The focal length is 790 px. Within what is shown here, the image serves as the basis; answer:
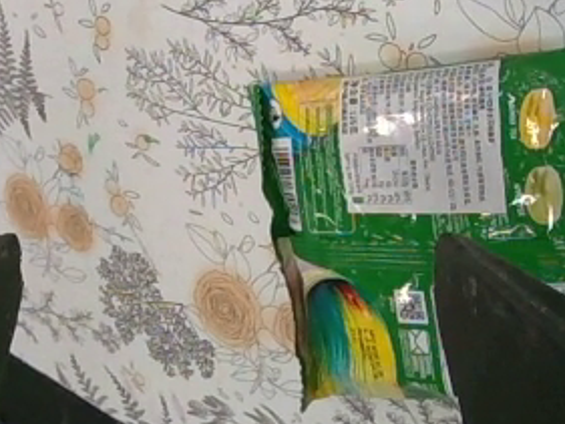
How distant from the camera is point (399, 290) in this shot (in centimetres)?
28.3

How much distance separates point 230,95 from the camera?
0.33 metres

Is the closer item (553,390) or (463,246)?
(553,390)

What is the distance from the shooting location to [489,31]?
261mm

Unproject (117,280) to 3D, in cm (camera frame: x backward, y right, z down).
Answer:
(-42.1, -8.8, 3.6)

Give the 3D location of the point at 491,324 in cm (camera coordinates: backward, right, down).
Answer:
(-12.0, 3.1, 1.6)

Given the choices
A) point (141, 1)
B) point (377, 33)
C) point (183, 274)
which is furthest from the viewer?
point (183, 274)

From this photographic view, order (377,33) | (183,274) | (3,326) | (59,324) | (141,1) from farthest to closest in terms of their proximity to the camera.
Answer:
(59,324) → (183,274) → (141,1) → (377,33) → (3,326)

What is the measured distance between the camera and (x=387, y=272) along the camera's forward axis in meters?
0.28

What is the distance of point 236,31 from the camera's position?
321mm

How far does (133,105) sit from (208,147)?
4.7cm

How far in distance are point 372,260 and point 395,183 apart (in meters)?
0.03

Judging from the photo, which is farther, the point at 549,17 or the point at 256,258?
the point at 256,258

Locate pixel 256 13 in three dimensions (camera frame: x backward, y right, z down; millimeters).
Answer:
(-312, -11, -80)

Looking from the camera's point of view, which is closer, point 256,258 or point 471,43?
point 471,43

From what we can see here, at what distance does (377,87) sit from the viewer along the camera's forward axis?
0.28 m

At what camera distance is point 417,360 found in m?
0.28

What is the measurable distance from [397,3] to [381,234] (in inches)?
3.21

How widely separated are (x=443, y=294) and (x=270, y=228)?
0.578 ft

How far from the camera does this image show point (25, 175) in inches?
17.28

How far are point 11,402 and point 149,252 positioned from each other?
0.21 meters

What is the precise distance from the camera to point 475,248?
13.4cm

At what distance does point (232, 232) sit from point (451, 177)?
127 mm
